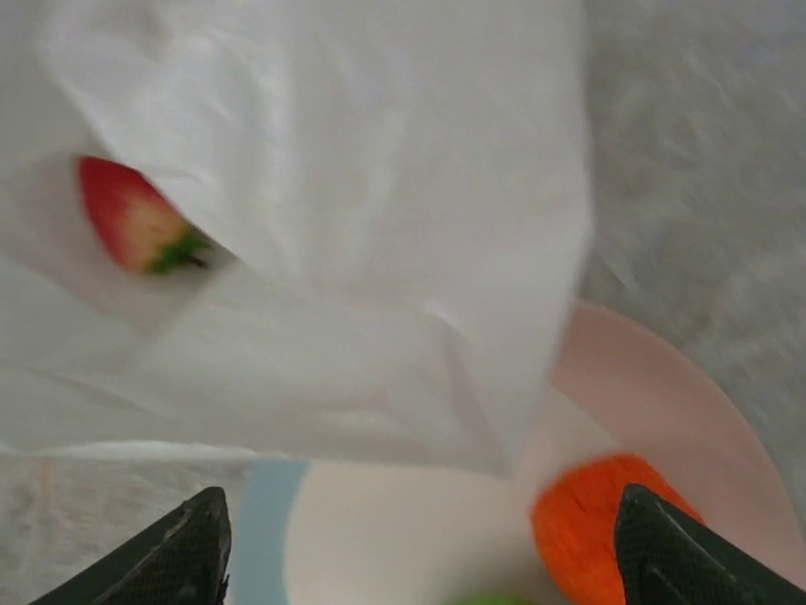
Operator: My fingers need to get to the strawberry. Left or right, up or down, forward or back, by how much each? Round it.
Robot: It needs 15 cm left, 0 cm up and 20 cm forward.
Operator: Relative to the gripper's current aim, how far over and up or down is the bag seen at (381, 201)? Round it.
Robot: Slide 1 cm left and 4 cm up.
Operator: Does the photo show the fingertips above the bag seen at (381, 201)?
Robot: No.
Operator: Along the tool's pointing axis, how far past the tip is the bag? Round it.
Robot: 8 cm.
